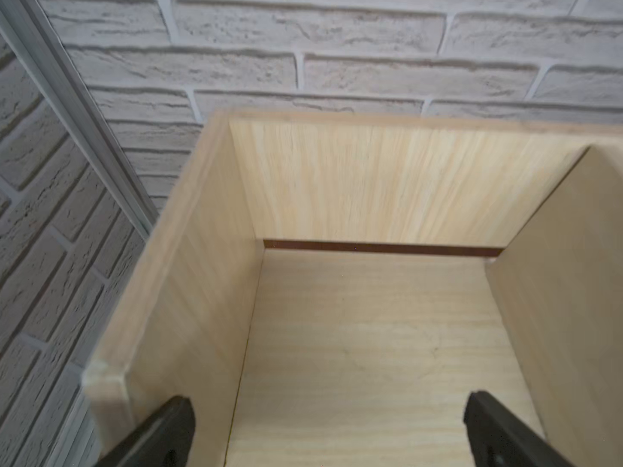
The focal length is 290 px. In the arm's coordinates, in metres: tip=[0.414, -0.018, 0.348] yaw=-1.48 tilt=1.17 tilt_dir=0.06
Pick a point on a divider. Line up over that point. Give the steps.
Divider: pixel (622, 302)
Spot straight below the gripper: (323, 438)
Offset right in the image ≈ 0.136 m
Offset up in the image ≈ 0.041 m
Image right, in the arm's axes = (cos(yaw), sin(yaw)) = (cos(-1.48), sin(-1.48)) = (0.091, -0.996)
Image up, in the arm's axes = (-sin(yaw), cos(yaw)) = (0.996, 0.091)
Move = offset right · image right + offset up · image up = 0.136 · (0.091, -0.996) + 0.041 · (0.996, 0.091) = (0.053, -0.132) m
Goal = tip + move = (0.414, -0.018) + (0.053, -0.132) = (0.467, -0.150) m
Distance to move = √(0.053² + (-0.132)²) = 0.142 m
Already lined up (within 0.02 m)? 0.142 ≥ 0.02, so no
